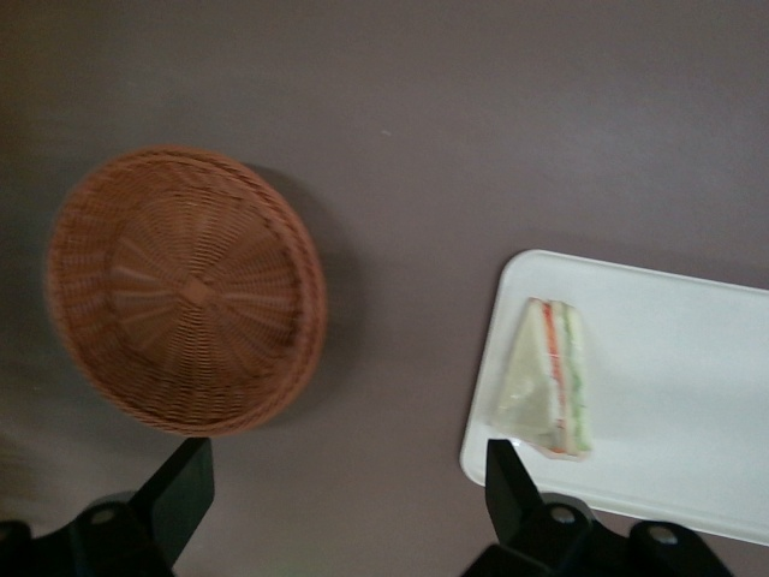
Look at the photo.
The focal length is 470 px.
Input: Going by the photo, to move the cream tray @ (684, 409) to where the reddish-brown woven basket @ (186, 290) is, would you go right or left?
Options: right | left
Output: left
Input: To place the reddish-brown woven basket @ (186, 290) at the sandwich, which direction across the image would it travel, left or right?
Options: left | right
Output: right
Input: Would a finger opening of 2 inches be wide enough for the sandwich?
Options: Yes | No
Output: No
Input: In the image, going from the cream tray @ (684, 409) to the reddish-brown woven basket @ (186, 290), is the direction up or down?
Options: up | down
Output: up
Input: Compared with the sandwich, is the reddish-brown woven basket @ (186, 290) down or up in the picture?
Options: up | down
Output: up
